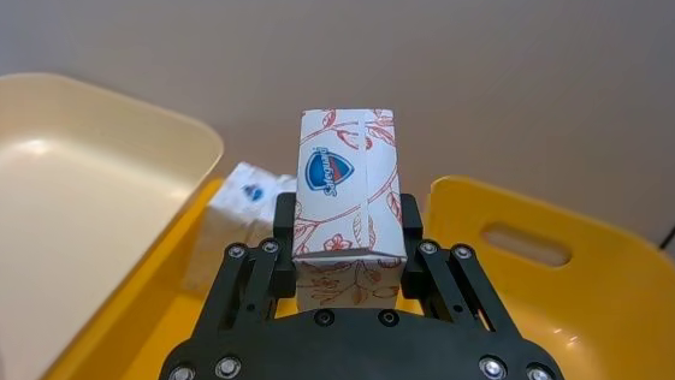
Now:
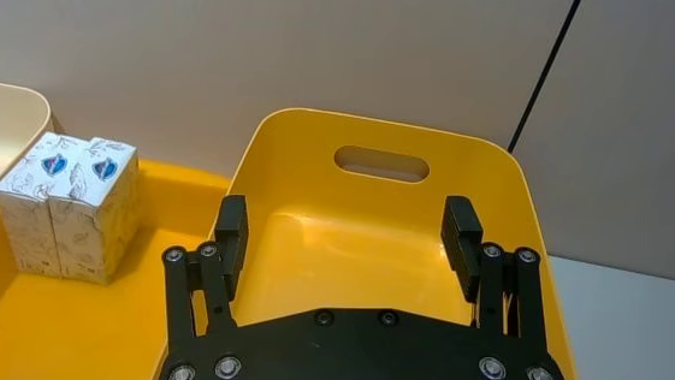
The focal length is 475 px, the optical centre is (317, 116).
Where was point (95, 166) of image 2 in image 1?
hidden
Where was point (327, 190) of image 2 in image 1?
hidden
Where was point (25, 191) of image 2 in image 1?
[235, 211]
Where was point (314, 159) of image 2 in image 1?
[461, 229]
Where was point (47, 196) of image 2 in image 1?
[254, 219]
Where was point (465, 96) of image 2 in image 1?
[624, 191]
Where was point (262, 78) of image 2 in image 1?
[433, 147]
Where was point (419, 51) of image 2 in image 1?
[591, 143]
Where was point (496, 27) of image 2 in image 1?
[670, 131]
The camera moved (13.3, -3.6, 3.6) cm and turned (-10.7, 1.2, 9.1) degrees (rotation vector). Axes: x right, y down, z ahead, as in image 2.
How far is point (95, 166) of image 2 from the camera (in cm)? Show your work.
Same point in image 1: hidden, so can't triangulate
Depth ≈ 32.9 cm
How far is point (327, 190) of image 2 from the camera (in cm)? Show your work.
Same point in image 1: hidden, so can't triangulate
Depth ≈ 42.3 cm
